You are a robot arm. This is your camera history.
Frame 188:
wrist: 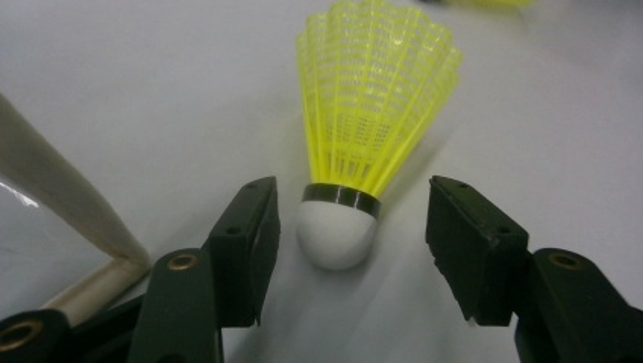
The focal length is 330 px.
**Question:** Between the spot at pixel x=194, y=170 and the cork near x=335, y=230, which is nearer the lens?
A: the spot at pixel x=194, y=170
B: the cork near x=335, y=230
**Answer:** B

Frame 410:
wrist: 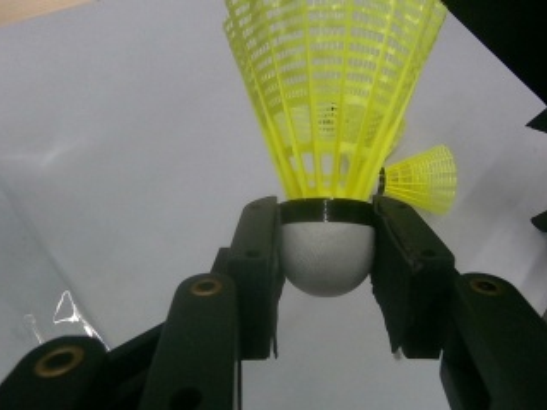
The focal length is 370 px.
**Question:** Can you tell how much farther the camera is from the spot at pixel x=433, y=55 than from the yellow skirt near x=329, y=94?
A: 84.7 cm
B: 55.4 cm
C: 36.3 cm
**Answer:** C

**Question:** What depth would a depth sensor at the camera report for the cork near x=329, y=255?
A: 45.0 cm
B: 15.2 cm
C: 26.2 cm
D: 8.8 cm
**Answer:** D

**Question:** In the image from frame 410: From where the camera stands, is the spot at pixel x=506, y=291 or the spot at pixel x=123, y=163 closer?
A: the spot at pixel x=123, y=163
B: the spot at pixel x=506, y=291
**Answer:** B

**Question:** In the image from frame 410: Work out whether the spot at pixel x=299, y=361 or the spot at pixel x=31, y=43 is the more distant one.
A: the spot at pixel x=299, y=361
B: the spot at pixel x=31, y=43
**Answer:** B

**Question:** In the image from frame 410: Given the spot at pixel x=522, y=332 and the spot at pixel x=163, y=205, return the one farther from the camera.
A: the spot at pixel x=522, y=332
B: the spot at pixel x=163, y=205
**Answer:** B

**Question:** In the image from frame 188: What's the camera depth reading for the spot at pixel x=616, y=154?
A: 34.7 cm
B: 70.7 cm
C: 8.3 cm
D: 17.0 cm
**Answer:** D

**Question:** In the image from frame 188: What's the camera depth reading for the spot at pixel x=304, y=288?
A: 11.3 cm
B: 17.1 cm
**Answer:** A

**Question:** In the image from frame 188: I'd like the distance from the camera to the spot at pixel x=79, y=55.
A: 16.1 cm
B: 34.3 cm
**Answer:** A

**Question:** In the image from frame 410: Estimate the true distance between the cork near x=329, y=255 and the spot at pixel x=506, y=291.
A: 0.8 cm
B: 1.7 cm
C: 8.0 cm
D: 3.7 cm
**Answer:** D

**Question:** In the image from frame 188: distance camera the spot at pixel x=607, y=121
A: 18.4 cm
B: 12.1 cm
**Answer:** A

